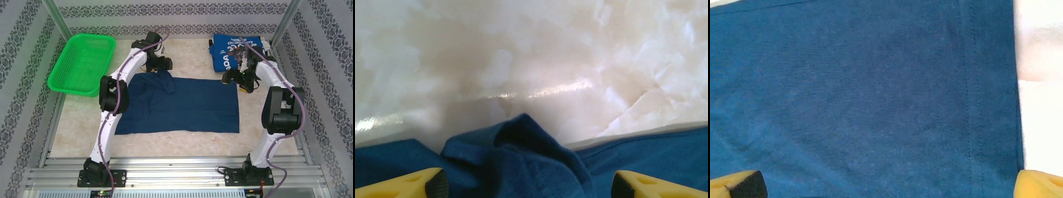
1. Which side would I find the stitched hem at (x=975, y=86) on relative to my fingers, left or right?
right
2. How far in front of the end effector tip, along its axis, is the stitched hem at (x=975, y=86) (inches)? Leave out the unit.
2.5
